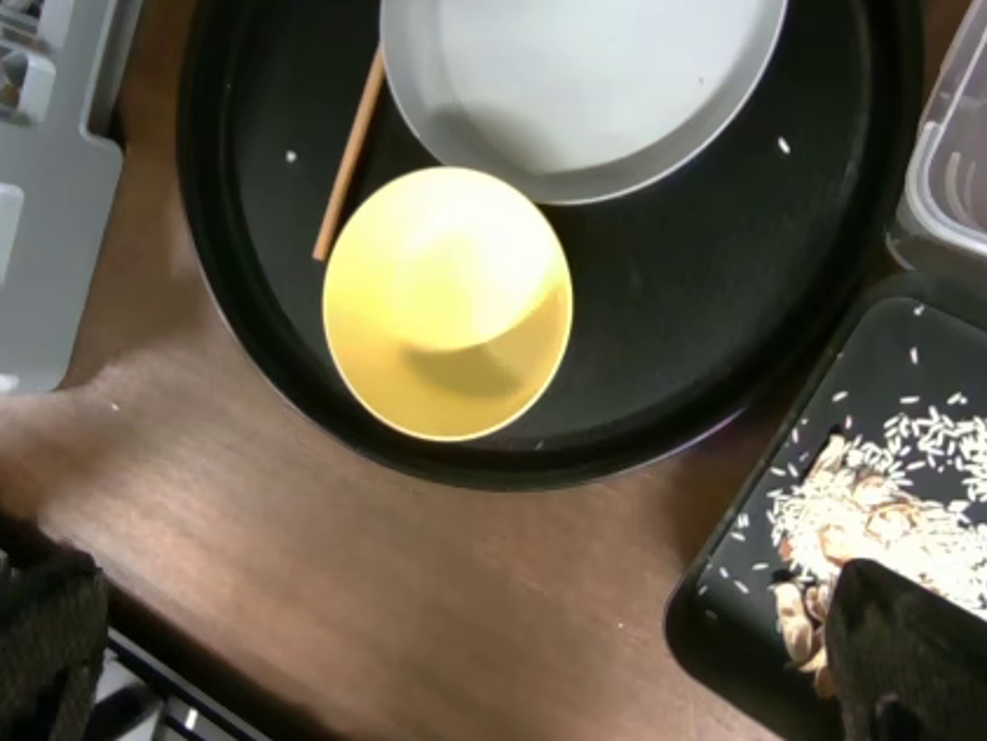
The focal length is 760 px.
[request] Does the part of the shallow black rectangular tray at (x=976, y=341) lie within pixel columns 0 to width / 2?
[reply] No
[request] Swinging the camera right or left would put the shallow black rectangular tray at (x=976, y=341) farther from the centre of view. Which is it?
[reply] Left
